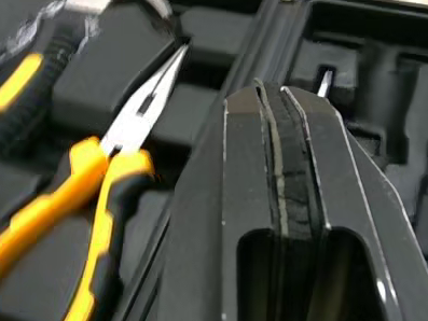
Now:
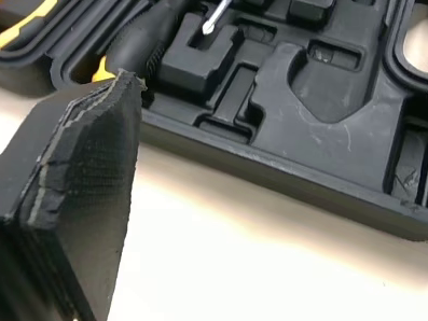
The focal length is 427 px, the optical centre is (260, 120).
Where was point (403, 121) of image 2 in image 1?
out of view
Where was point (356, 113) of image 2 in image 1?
out of view
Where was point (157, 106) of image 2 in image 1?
out of view
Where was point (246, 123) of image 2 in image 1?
out of view
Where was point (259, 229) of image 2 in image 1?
out of view
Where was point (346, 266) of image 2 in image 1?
out of view
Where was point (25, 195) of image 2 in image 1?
on the gripper
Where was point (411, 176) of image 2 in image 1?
out of view
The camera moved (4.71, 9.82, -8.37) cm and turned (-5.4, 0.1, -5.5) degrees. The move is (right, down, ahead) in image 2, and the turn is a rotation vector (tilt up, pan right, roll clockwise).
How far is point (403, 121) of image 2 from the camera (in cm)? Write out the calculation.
Match in image 1: out of view, so can't triangulate
Depth ≈ 20.4 cm
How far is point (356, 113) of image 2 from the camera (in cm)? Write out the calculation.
Match in image 1: out of view, so can't triangulate
Depth ≈ 19.7 cm
